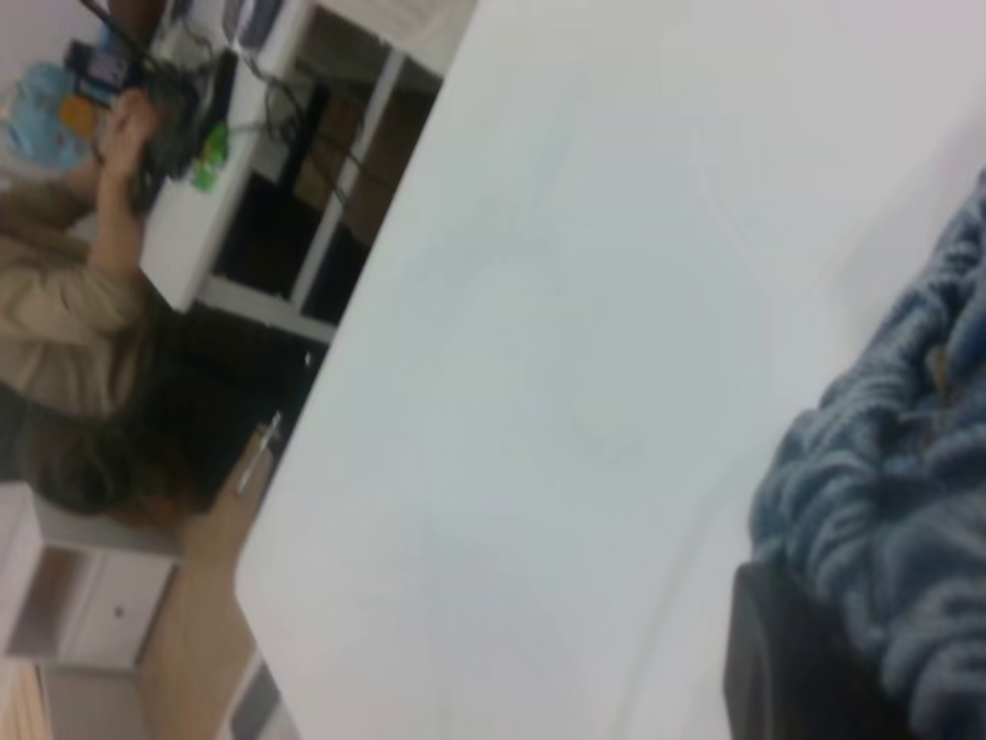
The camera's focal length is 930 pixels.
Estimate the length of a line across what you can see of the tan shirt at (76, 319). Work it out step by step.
True size ≈ 42.7 cm
Edges: (76, 199), (76, 415)
Size in the image = 415 − 199 = 216 px
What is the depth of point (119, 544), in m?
2.478
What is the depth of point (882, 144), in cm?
36.8
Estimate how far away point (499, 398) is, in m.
0.524
